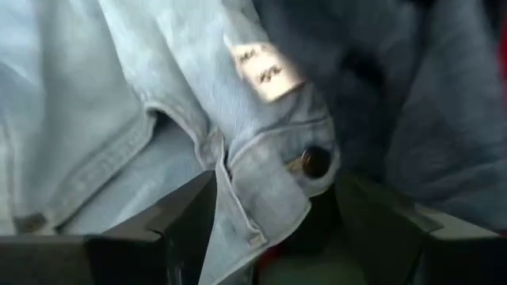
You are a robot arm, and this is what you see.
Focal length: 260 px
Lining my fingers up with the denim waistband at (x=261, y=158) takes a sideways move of 0.007 m left.
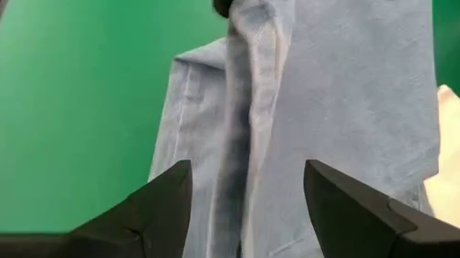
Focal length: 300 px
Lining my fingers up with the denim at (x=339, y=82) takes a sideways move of 0.096 m right.
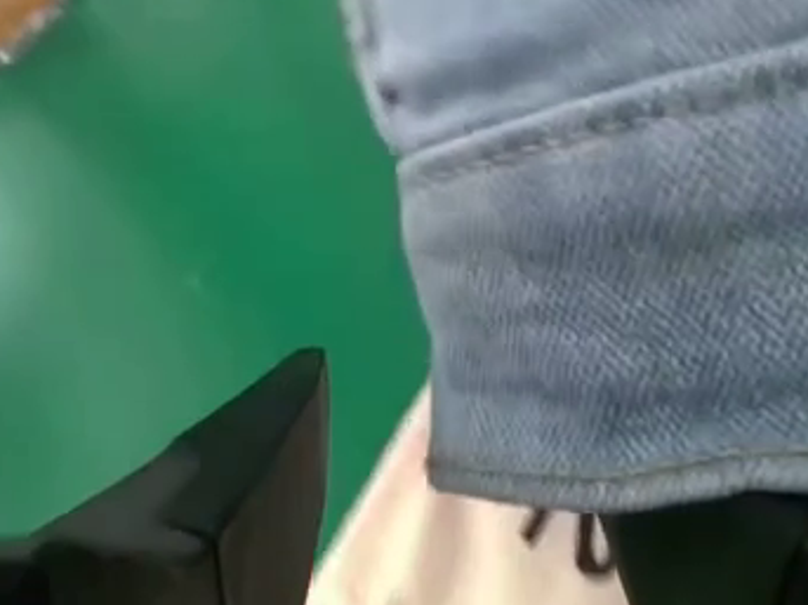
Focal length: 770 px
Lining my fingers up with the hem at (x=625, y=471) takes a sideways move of 0.015 m right.
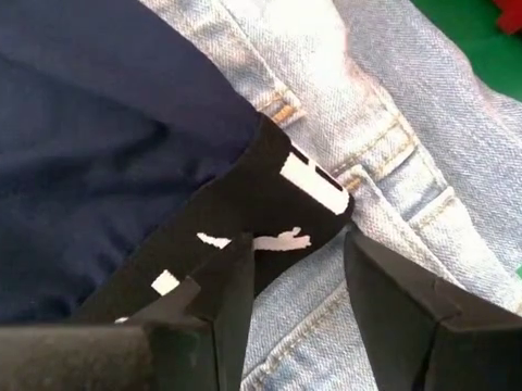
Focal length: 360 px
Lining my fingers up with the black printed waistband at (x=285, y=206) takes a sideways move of 0.003 m left.
